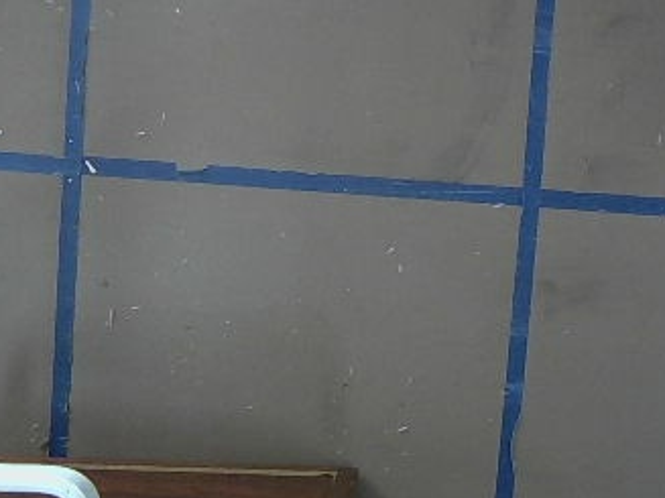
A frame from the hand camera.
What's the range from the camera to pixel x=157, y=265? 0.516 m
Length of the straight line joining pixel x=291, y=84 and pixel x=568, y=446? 0.244 m
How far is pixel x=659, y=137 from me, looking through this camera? 0.490 m
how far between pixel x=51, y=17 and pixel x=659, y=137 0.325 m
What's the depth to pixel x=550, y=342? 0.499 m
